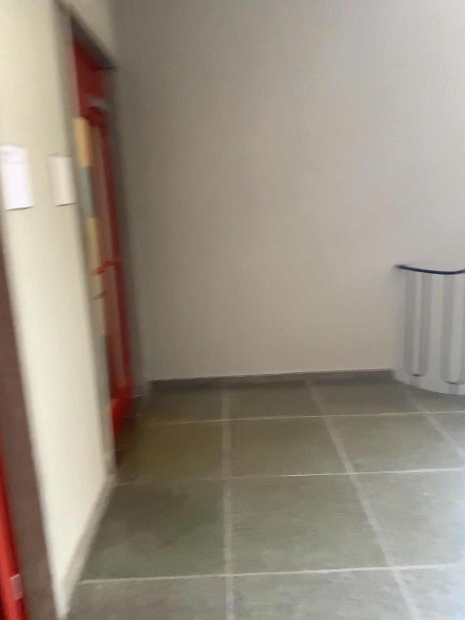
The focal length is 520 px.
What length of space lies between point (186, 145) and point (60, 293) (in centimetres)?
197

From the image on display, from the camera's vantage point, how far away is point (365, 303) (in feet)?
13.5

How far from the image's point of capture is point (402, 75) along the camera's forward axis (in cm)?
372

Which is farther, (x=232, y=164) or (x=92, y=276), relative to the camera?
(x=232, y=164)

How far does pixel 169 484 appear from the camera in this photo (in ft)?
9.07

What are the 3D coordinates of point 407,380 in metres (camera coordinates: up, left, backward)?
(-0.58, -1.40, -4.15)

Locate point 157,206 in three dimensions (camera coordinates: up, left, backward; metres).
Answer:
(0.77, 0.57, -3.89)

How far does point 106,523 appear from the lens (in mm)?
2459

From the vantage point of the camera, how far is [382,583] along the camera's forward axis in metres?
2.02

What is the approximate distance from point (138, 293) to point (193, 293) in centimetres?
43

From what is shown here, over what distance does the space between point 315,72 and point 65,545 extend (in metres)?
3.36

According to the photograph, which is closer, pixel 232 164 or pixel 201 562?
pixel 201 562

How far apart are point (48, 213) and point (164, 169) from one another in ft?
6.00

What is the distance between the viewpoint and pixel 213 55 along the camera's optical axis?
3664 mm

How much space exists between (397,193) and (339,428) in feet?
6.02

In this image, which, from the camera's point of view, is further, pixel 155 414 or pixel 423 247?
pixel 423 247

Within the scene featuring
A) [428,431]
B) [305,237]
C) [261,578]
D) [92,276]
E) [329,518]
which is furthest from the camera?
[305,237]

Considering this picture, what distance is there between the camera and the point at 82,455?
242cm

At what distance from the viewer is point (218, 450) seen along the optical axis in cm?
312

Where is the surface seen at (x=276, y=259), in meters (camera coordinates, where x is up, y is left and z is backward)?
(0.38, -0.33, -4.00)

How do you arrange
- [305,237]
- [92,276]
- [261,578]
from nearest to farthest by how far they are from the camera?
[261,578], [92,276], [305,237]

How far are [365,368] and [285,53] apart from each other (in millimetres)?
2477

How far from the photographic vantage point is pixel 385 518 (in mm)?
2418
